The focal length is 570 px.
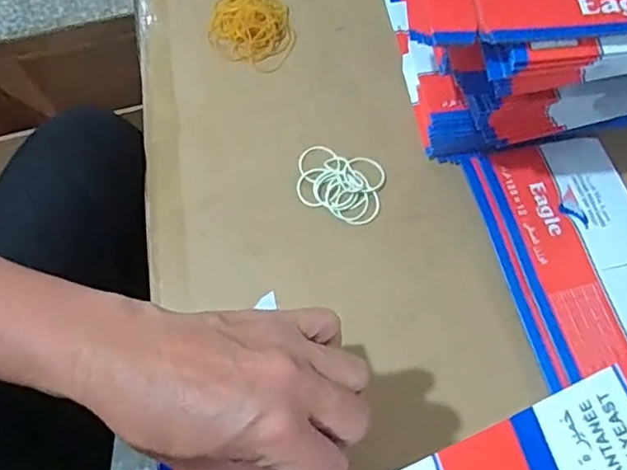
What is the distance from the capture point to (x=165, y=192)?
475 mm

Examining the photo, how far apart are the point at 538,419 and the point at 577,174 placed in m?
0.294

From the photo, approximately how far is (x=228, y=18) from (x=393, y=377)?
36.4 centimetres

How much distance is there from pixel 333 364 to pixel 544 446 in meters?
0.097

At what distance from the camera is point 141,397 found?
24.4 centimetres

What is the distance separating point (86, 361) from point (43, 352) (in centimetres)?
2.0

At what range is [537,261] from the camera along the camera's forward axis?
42.7 centimetres

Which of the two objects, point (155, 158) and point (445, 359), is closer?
point (445, 359)

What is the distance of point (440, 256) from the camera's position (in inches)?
17.31

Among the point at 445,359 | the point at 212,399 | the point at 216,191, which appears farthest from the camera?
the point at 216,191

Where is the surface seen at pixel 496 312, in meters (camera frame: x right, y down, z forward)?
(0.133, 0.056, 0.416)

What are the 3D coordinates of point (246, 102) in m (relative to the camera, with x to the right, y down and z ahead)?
(-0.061, -0.121, 0.523)

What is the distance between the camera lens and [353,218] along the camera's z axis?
46.4 centimetres

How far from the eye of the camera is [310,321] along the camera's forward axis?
0.287 metres

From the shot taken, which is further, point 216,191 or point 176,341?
point 216,191

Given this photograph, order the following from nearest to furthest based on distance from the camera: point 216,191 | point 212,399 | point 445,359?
point 212,399 → point 445,359 → point 216,191

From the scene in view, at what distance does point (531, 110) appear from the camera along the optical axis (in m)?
0.423

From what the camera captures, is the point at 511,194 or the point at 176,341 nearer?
the point at 176,341

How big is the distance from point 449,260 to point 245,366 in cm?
23.4

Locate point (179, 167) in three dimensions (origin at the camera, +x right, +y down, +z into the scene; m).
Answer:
(-0.114, -0.057, 0.489)

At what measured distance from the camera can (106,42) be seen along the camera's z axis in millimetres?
1044

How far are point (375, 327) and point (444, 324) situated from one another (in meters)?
0.050

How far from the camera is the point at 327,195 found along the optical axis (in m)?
0.468
